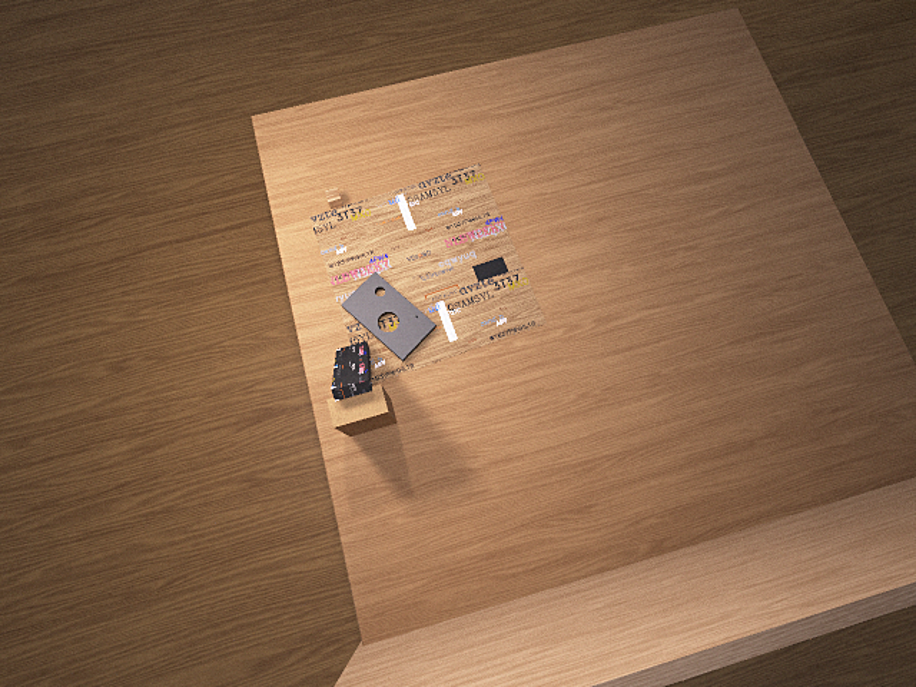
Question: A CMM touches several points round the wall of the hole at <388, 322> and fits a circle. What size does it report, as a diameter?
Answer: approx. 0.045m

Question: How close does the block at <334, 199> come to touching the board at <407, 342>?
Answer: approx. 0.183m

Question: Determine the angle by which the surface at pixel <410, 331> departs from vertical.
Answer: approx. 90°

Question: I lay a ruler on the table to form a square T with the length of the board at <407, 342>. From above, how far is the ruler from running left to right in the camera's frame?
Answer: approx. 50°

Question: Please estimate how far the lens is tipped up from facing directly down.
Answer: approx. 15°

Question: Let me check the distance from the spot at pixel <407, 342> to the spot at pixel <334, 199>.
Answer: approx. 0.360m

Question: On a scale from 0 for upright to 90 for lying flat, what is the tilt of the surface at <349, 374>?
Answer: approx. 34°

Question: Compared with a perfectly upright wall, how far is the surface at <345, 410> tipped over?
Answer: approx. 90°

